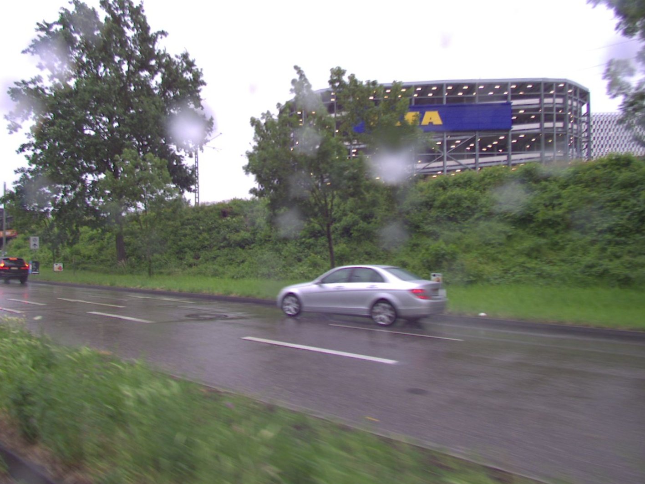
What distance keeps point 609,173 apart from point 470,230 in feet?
22.8

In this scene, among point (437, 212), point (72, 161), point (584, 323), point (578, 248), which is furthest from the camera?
point (72, 161)

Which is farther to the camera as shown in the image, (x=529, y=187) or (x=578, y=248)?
(x=529, y=187)

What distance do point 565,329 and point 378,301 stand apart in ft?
13.8

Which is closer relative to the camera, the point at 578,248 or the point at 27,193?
the point at 578,248

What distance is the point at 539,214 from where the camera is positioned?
21.9 m

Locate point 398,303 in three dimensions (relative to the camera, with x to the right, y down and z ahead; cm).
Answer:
(168, 136, 1055)

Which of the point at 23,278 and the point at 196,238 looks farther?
the point at 196,238

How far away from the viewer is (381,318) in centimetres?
1079

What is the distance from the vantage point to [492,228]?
2290 centimetres

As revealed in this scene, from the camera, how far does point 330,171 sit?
15815mm

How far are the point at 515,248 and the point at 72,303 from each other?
729 inches

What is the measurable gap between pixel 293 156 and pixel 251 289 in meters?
6.30

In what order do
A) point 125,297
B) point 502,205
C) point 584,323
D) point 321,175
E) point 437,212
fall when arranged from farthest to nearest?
point 437,212 > point 502,205 > point 125,297 > point 321,175 > point 584,323

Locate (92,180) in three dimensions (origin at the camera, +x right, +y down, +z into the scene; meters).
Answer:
(-19.07, -4.93, 35.87)

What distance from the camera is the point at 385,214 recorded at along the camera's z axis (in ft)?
84.9

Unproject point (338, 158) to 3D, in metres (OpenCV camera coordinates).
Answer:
(0.61, -3.26, 18.39)

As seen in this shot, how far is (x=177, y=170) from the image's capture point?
37.7m

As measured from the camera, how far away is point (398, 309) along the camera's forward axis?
34.6 feet

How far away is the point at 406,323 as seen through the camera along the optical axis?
10.4 m

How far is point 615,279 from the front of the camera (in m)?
16.5

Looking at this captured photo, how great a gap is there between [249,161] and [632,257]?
1439cm

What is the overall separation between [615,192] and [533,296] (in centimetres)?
1106
